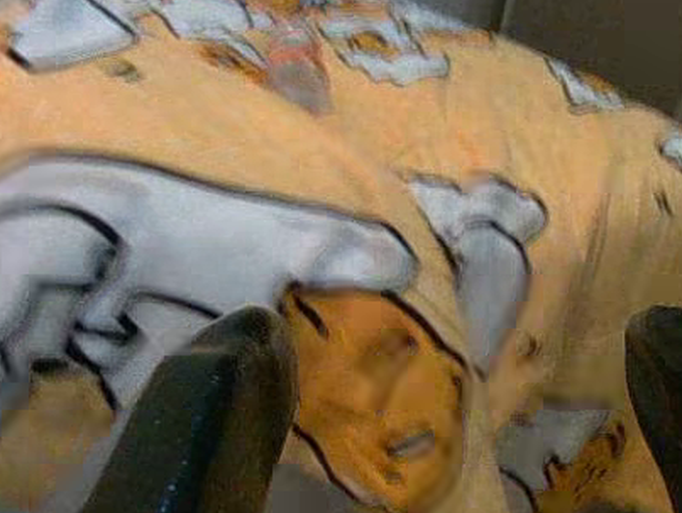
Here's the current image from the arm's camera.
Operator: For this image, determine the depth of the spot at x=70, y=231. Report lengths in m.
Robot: approx. 0.386 m
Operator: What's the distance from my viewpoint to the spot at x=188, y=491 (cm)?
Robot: approx. 6.4 cm
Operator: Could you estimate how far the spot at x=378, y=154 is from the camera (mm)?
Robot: approx. 534 mm
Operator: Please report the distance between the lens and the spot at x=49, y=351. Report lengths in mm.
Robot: approx. 382 mm
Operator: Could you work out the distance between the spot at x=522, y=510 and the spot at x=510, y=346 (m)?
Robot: approx. 0.181 m
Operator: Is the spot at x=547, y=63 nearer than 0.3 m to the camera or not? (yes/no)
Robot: no
